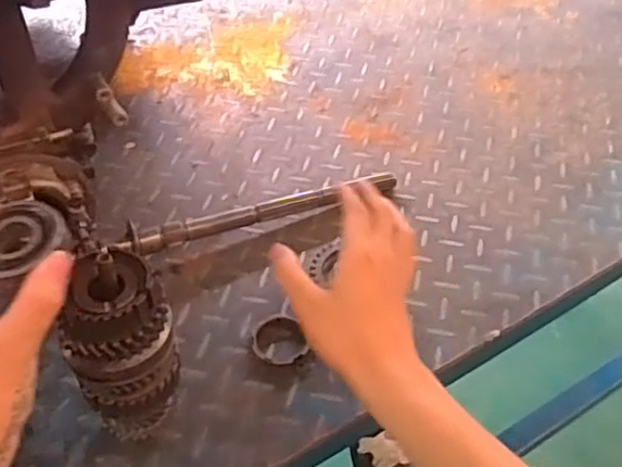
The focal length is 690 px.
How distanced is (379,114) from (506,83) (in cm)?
18.5

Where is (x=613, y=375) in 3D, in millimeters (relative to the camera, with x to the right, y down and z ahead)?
(479, 223, 1074)

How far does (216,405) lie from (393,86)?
1.575 feet

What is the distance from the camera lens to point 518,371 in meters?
1.311

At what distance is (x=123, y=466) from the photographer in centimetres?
51.3

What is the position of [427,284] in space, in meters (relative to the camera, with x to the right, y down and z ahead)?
(0.110, 0.047, 0.646)

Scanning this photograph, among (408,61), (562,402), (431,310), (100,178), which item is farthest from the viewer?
(562,402)

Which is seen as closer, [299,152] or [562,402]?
[299,152]

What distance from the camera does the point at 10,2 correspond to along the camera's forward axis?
562 mm

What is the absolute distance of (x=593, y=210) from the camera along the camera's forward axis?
2.350ft

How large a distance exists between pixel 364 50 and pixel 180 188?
34.2 cm

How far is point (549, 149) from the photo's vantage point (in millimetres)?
787

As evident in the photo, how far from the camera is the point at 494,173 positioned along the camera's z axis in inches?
29.74

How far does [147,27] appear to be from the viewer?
3.016ft

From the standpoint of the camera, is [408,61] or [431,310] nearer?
[431,310]

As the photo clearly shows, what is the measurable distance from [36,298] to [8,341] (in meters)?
0.024

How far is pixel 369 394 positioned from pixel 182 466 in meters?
0.166

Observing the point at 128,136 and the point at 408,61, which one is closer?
the point at 128,136

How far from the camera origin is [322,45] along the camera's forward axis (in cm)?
91.4

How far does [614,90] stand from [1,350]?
790mm

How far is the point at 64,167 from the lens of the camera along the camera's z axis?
1.901 feet

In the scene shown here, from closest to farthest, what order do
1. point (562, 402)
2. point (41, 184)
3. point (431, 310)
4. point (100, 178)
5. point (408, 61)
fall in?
point (41, 184), point (431, 310), point (100, 178), point (408, 61), point (562, 402)

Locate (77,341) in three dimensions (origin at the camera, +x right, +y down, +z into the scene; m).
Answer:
(-0.139, 0.064, 0.422)
